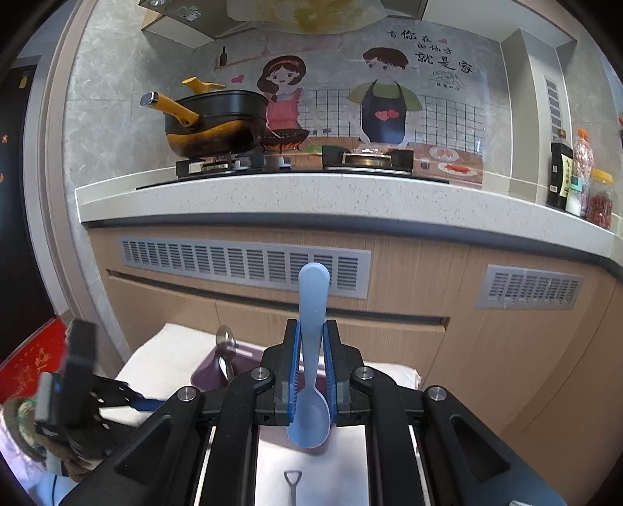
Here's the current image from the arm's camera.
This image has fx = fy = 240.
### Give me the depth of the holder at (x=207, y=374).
27.4 centimetres.

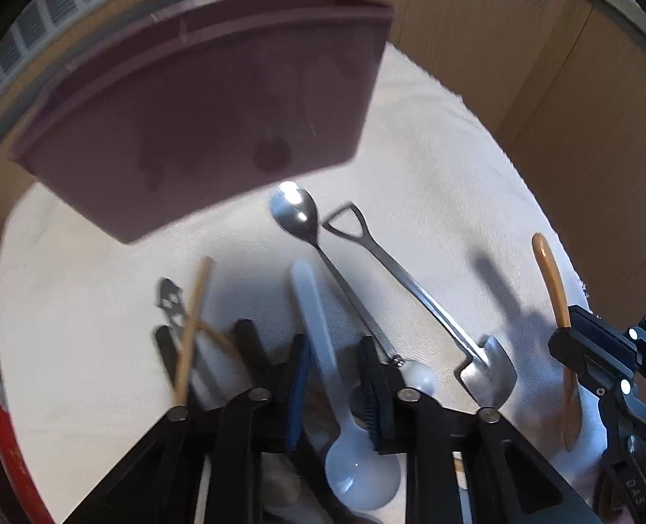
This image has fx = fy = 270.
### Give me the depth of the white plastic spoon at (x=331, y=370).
11.7 centimetres.

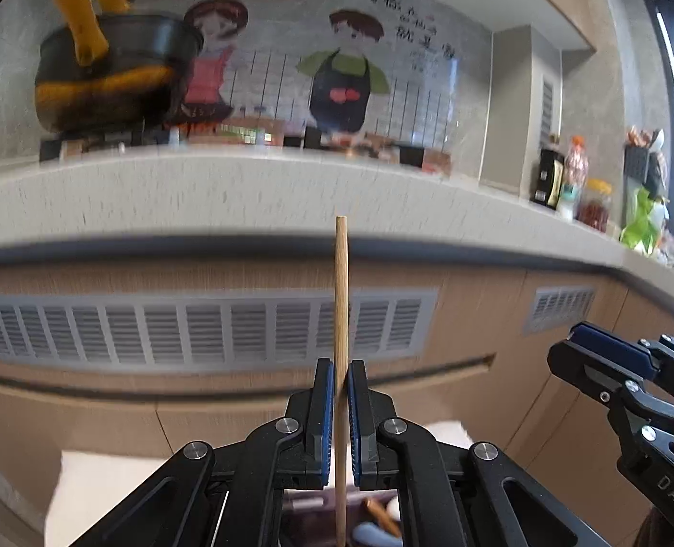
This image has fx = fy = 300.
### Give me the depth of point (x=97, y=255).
17.2 centimetres.

